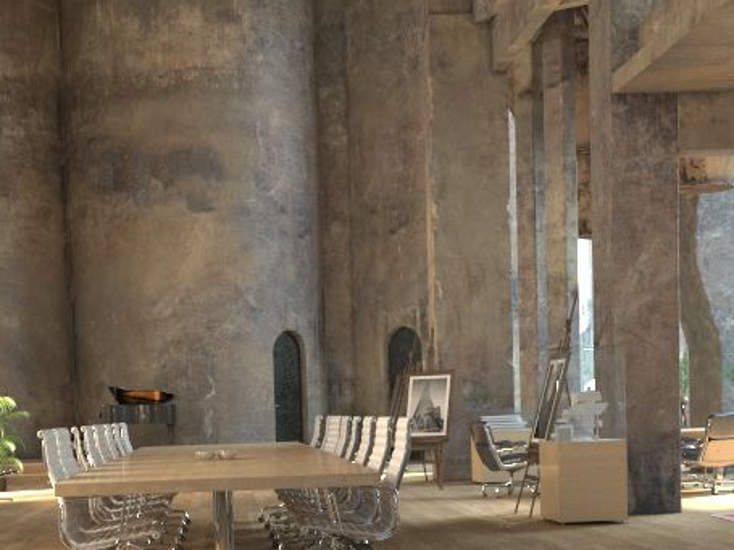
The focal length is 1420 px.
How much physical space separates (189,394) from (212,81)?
5.74 meters

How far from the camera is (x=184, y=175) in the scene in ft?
87.4

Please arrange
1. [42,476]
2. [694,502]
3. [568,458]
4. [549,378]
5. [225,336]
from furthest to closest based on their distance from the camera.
[549,378], [225,336], [42,476], [694,502], [568,458]

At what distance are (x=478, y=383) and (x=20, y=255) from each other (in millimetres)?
10598

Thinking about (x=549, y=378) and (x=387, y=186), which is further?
(x=549, y=378)

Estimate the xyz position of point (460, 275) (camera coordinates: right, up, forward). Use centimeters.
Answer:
(130, -2, 2043)

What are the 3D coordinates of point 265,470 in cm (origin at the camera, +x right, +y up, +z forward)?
(-54, -105, 761)

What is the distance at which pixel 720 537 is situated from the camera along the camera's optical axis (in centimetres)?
1087

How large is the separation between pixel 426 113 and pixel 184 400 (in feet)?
26.7

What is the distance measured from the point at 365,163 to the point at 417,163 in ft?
4.17

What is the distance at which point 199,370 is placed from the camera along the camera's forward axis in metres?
26.3

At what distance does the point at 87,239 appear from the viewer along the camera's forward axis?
27.3 metres

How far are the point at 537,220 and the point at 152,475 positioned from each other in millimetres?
14748

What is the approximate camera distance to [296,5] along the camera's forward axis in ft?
92.6

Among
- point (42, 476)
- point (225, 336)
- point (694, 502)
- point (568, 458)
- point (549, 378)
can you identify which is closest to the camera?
point (568, 458)

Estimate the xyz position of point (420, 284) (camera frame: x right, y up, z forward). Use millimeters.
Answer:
(992, -207, 27309)

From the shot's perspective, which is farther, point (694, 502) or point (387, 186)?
point (387, 186)

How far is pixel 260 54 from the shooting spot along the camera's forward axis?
27.4 metres

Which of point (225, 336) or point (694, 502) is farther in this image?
point (225, 336)

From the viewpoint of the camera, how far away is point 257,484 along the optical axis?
22.6ft

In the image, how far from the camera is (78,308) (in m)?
27.6

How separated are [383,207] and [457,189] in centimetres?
745

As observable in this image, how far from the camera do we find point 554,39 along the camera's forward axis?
20.0m
